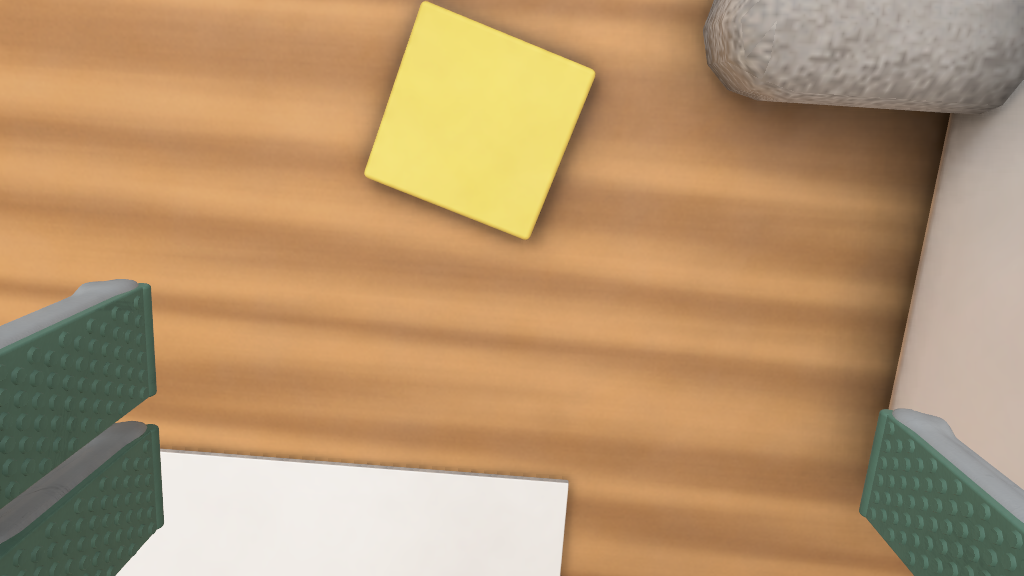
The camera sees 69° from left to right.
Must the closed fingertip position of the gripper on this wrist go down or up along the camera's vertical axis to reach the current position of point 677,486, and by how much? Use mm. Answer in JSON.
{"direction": "down", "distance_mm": 92}

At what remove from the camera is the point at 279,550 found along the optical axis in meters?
0.491

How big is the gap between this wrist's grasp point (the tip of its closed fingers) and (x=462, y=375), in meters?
0.290

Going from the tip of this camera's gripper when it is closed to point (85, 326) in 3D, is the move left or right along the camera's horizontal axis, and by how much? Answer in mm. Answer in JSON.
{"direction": "left", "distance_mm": 82}

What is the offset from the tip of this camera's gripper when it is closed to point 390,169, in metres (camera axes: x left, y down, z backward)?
(0.068, -0.100, -0.242)

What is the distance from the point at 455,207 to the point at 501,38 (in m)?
0.094

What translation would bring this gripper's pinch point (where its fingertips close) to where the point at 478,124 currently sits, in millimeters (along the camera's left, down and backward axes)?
(18, -123, -234)

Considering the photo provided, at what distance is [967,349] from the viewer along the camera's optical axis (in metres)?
0.361

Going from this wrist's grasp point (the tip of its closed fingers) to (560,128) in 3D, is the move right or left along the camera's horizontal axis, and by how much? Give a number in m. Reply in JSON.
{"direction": "right", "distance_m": 0.026}

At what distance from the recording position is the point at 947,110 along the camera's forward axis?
0.363 m

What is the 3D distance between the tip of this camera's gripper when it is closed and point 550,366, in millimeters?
285

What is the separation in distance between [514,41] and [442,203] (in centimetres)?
9.5

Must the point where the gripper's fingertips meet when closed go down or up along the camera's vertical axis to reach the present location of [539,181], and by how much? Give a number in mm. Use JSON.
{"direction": "up", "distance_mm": 93}

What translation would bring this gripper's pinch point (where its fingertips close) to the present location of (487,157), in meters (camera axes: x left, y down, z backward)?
(0.014, -0.106, -0.238)

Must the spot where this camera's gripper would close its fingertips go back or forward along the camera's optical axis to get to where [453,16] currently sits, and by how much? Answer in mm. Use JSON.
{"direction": "forward", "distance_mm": 220}

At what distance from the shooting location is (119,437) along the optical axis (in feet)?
0.538

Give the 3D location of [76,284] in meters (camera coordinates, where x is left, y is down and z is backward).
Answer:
(0.266, -0.002, -0.455)

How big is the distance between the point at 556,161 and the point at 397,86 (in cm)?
9.5

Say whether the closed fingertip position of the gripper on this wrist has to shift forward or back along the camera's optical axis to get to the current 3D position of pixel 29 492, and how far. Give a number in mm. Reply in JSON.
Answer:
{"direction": "back", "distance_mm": 29}

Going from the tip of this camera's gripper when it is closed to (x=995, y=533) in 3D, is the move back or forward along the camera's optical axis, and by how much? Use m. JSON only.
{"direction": "back", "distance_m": 0.045}
